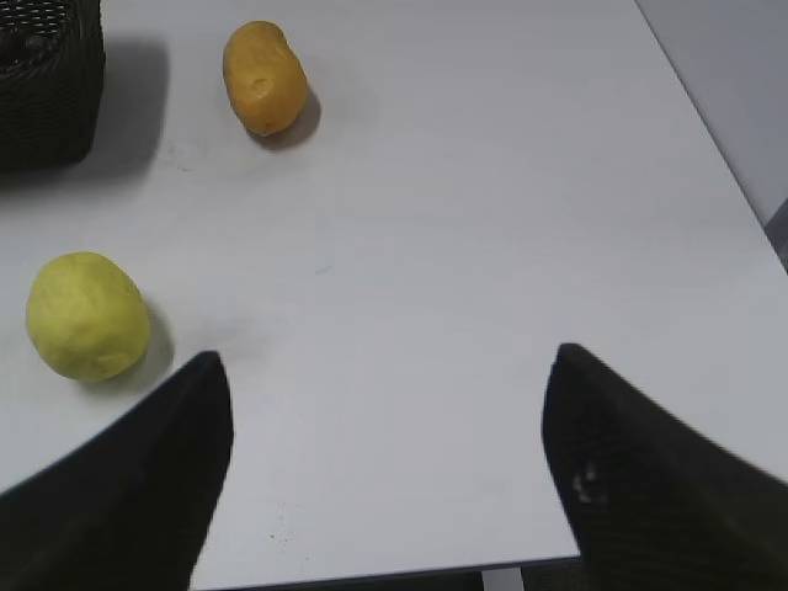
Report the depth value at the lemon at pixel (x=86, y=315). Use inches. 12 in
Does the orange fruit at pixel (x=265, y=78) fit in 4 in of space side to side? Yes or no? yes
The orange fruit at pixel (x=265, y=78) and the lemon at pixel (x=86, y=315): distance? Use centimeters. 19 cm
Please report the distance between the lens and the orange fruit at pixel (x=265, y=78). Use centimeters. 41 cm
